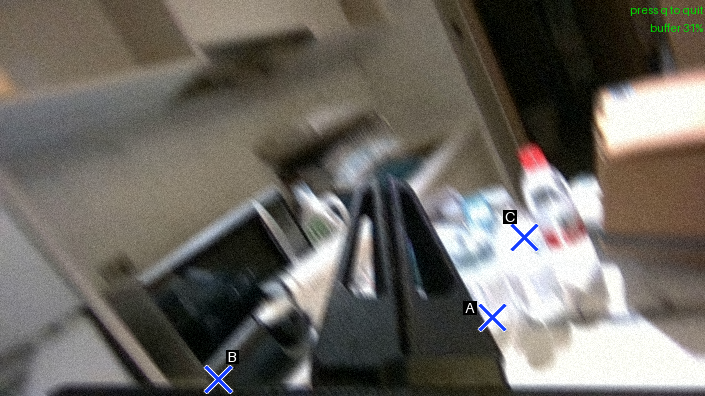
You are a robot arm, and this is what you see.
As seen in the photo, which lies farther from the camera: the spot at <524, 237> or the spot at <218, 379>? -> the spot at <218, 379>
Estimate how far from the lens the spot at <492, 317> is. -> 0.574m
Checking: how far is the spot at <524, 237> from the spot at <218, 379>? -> 0.714m
